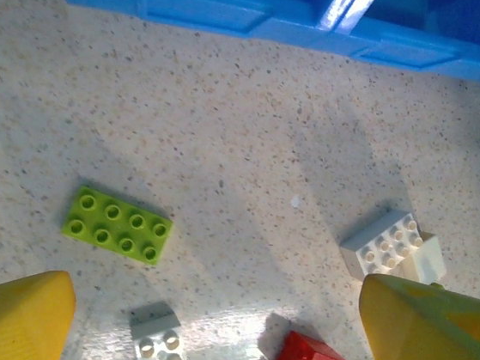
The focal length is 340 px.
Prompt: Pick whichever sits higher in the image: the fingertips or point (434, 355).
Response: In the image, the fingertips appear higher than point (434, 355).

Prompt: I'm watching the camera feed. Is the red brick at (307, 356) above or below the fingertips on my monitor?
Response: In the 2D image, the red brick at (307, 356) is below the fingertips.

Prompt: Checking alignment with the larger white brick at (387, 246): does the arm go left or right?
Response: Right!

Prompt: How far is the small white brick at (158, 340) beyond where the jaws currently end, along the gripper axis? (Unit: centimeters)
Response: 6.9 cm forward.

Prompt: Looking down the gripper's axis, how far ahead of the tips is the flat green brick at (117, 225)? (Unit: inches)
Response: Something like 4.0 in.

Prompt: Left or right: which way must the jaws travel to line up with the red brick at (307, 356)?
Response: Hmm, right.

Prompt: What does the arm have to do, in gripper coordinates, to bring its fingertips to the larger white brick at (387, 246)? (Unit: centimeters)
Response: It's 13.6 cm right, 10.2 cm down and 14.1 cm forward.

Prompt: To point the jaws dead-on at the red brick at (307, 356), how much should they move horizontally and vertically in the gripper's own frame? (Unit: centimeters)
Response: To center the red brick at (307, 356) on the tool axis, the gripper moves 6.6 cm right and 15.5 cm down.

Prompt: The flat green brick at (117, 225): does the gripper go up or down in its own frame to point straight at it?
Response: To aim directly at the flat green brick at (117, 225), the end effector must shift, in its own frame, down.

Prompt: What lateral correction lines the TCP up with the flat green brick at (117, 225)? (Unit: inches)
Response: Looks like 2.4 in left.

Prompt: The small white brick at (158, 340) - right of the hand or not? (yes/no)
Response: no

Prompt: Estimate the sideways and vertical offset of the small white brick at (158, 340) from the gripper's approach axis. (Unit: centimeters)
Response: The in-plane displacement from the gripper axis to the small white brick at (158, 340) amounts to 3.6 cm left and 12.0 cm down.

